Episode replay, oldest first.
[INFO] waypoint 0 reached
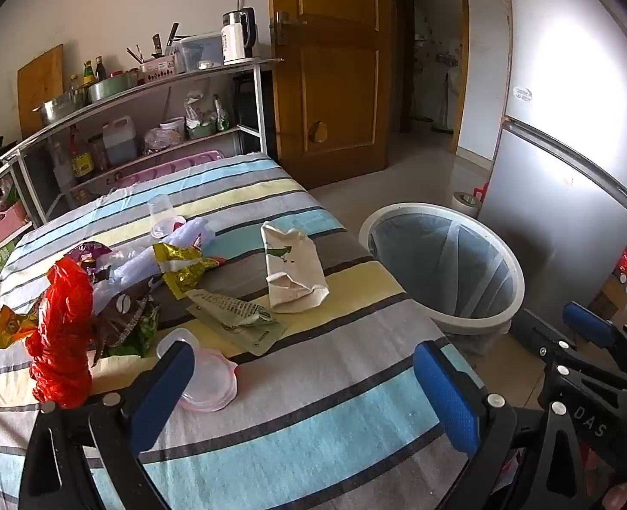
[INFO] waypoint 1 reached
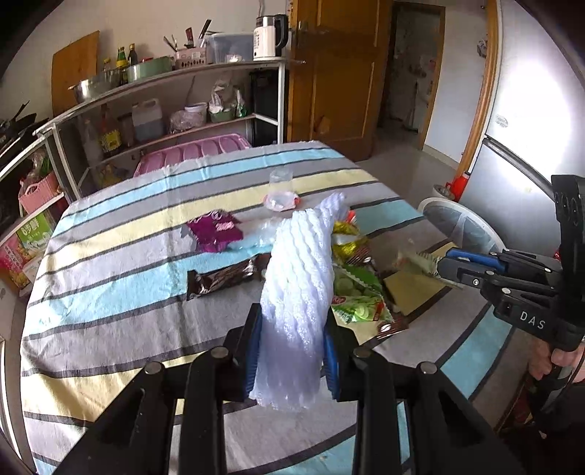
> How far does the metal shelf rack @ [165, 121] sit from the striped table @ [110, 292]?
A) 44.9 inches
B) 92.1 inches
A) 44.9 inches
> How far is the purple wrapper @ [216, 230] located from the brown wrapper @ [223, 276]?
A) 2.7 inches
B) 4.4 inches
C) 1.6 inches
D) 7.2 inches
C) 1.6 inches
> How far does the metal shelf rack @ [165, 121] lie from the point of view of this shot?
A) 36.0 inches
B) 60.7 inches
A) 36.0 inches
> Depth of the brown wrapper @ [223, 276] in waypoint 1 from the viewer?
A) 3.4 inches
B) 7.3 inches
B) 7.3 inches
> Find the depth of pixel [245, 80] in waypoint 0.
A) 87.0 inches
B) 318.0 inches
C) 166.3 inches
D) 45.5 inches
D) 45.5 inches
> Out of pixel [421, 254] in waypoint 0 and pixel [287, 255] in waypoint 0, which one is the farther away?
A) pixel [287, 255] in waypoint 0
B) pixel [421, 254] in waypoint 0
B) pixel [421, 254] in waypoint 0
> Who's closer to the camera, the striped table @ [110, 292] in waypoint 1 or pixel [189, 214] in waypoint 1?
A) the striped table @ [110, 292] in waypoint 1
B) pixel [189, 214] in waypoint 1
A) the striped table @ [110, 292] in waypoint 1
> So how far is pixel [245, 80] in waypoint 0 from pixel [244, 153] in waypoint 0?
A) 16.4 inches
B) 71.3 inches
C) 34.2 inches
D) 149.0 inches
A) 16.4 inches
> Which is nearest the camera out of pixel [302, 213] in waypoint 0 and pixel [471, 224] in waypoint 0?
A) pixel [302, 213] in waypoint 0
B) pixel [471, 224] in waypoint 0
A) pixel [302, 213] in waypoint 0
